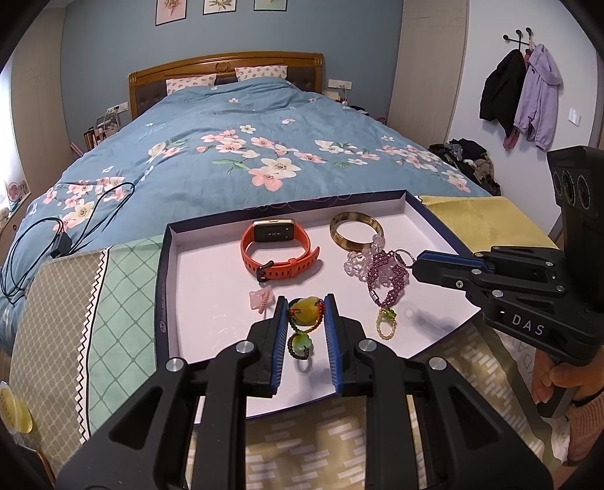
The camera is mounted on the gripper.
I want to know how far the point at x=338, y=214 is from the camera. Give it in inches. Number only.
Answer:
11
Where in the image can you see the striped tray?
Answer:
no striped tray visible
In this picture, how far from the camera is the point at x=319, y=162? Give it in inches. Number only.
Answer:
23
